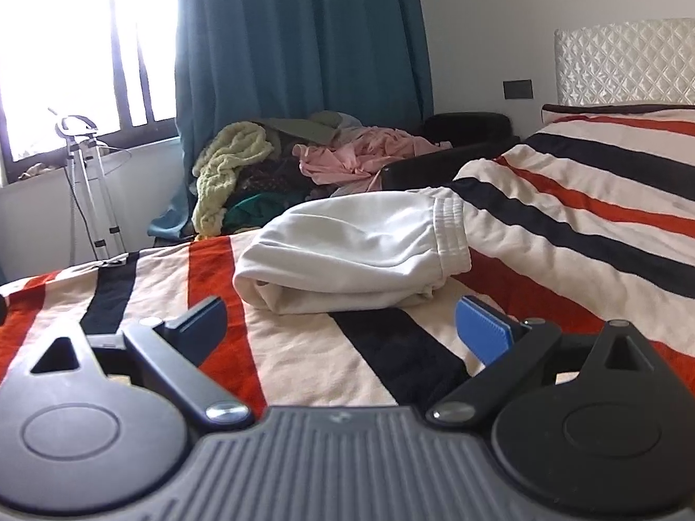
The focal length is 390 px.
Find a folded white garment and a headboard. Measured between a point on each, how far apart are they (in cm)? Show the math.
Folded white garment: pixel (362, 251), depth ≈ 54.5 cm
Headboard: pixel (649, 58), depth ≈ 87.1 cm
Gap across the image ≈ 107.5 cm
Depth gap = 87.1 − 54.5 = 32.6 cm
Distance = √(gap across the image² + depth gap²) = √(107.5² + 32.6²) = 112.3 cm
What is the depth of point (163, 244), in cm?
150.2
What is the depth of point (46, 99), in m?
1.524
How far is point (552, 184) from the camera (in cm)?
85.9
